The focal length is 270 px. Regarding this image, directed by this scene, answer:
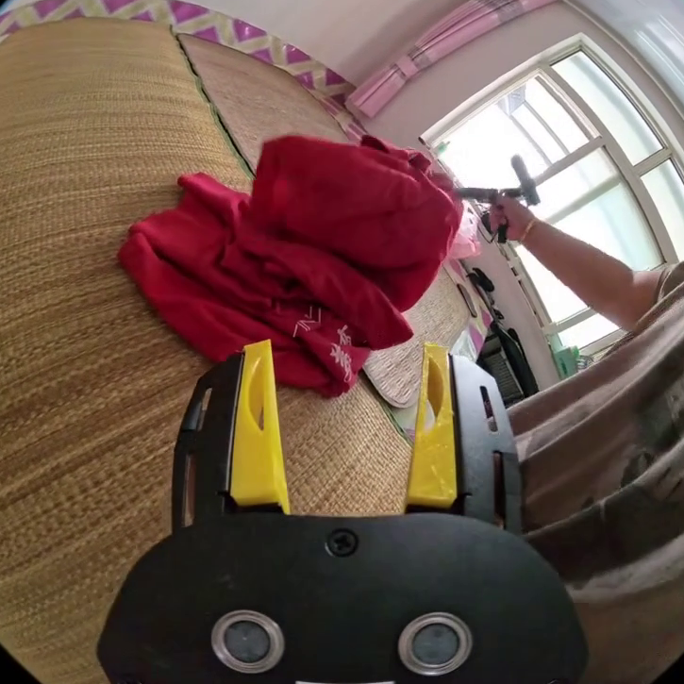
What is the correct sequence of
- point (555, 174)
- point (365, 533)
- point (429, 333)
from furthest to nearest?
point (555, 174), point (429, 333), point (365, 533)

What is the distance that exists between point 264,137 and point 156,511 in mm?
963

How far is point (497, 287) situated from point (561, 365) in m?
0.82

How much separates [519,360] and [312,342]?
1.87 meters

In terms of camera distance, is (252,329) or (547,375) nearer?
(252,329)

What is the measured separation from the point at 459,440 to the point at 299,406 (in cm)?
32.6

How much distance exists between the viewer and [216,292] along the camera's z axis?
33.3cm

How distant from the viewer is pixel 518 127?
138.3 centimetres

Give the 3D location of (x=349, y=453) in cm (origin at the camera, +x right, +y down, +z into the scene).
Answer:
(1.1, 17.4, 39.6)

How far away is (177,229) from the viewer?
325mm

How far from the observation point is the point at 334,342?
1.345ft

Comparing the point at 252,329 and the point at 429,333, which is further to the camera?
the point at 429,333

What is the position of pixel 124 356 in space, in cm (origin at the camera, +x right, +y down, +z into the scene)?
(-24.7, 1.7, 24.2)

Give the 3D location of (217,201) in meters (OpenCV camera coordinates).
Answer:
(-0.205, -0.228, 0.372)

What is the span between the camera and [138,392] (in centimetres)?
24.1

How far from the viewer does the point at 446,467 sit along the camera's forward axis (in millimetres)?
67

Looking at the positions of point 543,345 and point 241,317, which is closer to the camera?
point 241,317

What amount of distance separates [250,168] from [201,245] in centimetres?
34.1

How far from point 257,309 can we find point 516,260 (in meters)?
2.07

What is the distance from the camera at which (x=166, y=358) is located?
27.7 cm

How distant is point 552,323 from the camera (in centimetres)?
165.1

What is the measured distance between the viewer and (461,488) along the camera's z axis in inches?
2.43

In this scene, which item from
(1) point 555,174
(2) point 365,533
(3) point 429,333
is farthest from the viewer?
(1) point 555,174
